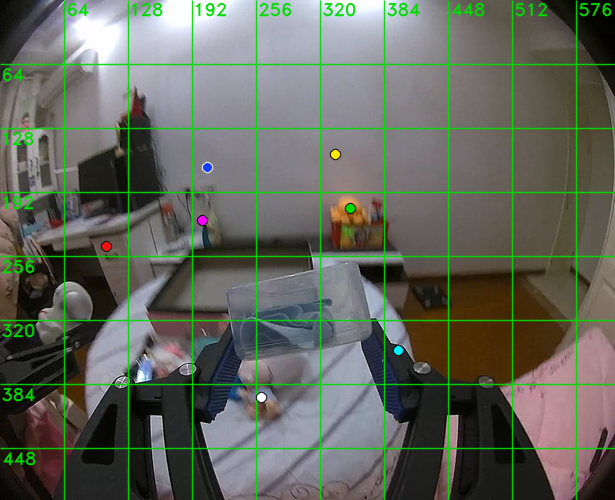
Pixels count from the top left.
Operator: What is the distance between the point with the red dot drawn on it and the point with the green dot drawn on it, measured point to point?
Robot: ~1.38 metres
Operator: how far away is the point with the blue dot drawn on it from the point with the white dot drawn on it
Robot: ~1.43 metres
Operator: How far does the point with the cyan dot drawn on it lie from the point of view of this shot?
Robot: ~0.09 metres
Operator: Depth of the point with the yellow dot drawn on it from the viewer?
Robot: ~1.30 metres
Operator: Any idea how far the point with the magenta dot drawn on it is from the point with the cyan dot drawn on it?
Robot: ~1.58 metres
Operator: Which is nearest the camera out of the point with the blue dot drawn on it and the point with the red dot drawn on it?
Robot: The point with the red dot drawn on it
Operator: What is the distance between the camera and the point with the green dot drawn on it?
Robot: ~1.26 metres
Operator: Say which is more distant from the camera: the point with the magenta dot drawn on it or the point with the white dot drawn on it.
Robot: The point with the magenta dot drawn on it
